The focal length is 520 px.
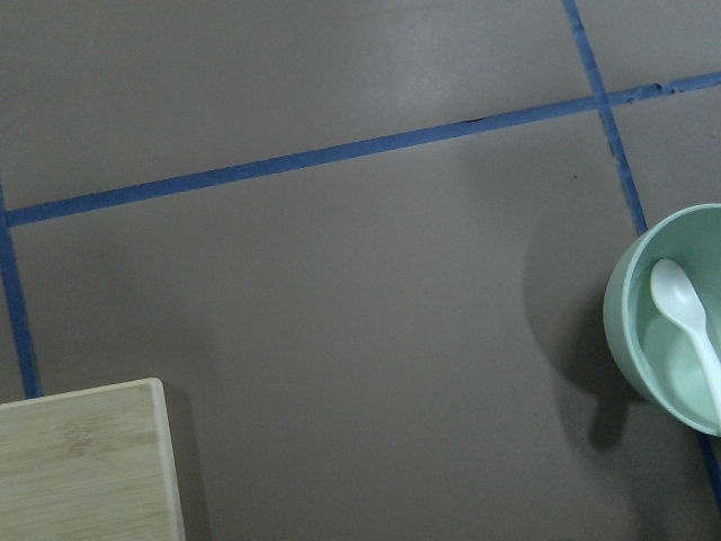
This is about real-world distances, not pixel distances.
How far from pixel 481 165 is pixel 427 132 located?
0.042 metres

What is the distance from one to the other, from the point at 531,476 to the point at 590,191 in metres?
0.193

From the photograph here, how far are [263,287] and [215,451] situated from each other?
100 mm

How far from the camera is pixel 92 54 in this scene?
32.7 cm

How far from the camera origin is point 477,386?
33.3 centimetres

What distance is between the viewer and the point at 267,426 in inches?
12.33

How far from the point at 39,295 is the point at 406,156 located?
0.783ft

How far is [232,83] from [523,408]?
10.97 inches

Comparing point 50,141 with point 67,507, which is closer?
point 67,507

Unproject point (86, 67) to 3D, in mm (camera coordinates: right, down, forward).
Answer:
(-171, -129, 325)

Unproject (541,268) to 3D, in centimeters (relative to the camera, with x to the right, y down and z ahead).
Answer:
(12.0, -0.3, 34.8)

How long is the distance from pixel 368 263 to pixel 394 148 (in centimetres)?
7.9

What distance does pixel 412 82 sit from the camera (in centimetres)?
35.2

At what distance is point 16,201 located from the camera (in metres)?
0.311

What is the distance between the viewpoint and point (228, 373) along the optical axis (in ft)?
1.030

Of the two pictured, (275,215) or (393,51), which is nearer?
(275,215)

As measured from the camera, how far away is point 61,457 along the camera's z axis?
28.2 cm

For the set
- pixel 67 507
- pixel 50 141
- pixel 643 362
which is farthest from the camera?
pixel 643 362

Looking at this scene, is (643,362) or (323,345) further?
(643,362)

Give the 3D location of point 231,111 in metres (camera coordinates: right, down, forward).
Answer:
(-0.082, -0.103, 0.334)

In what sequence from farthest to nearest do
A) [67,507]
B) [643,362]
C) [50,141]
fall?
[643,362]
[50,141]
[67,507]

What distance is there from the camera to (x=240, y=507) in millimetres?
306

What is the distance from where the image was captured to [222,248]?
0.322 m
